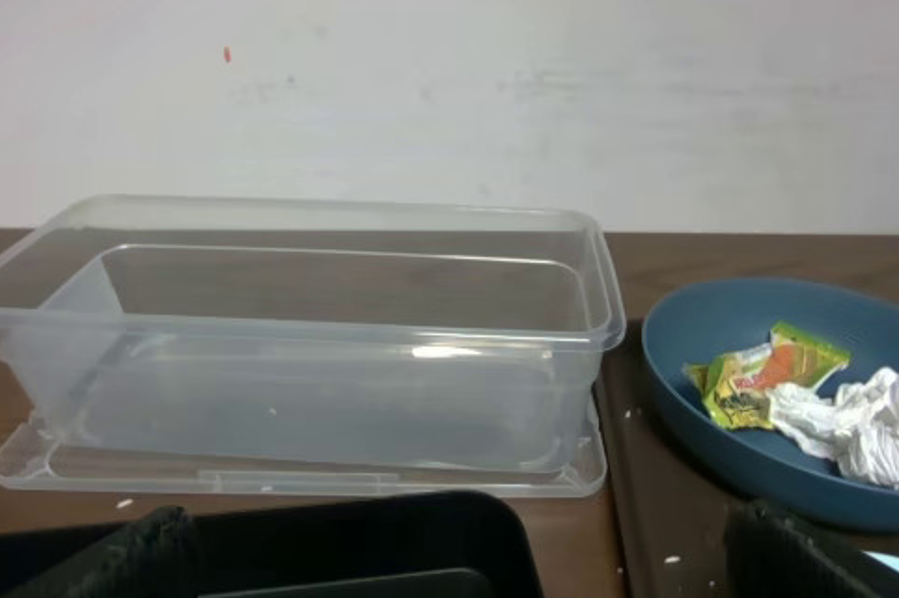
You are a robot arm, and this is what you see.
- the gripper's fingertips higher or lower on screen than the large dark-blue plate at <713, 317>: lower
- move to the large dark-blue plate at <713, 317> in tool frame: right: 173mm, then down: 107mm, then forward: 302mm
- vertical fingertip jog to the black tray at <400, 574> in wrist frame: down: 153mm
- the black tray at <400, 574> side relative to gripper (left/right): left
